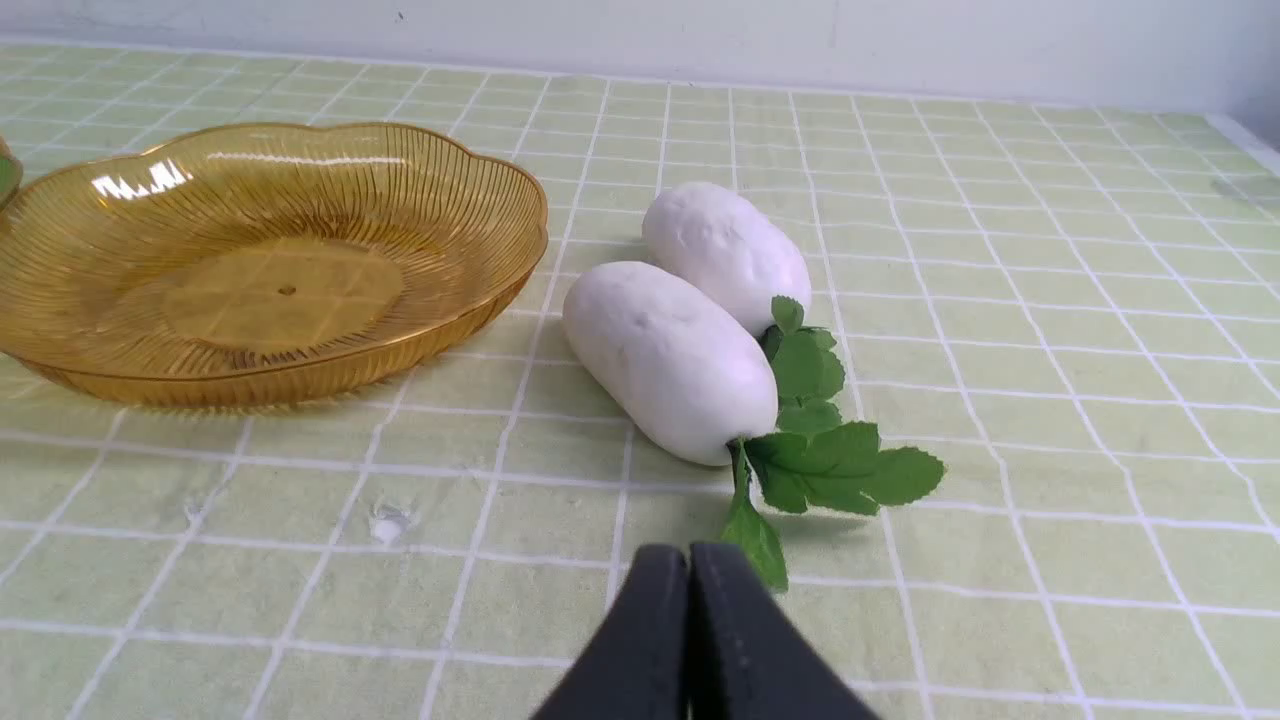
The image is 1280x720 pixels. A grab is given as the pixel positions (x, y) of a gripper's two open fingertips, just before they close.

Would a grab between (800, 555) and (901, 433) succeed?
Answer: No

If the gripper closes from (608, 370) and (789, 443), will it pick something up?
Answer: No

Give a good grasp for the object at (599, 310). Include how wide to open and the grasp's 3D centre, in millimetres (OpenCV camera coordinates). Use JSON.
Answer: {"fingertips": [[590, 407], [796, 402]], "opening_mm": 80, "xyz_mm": [14, 11, 346]}

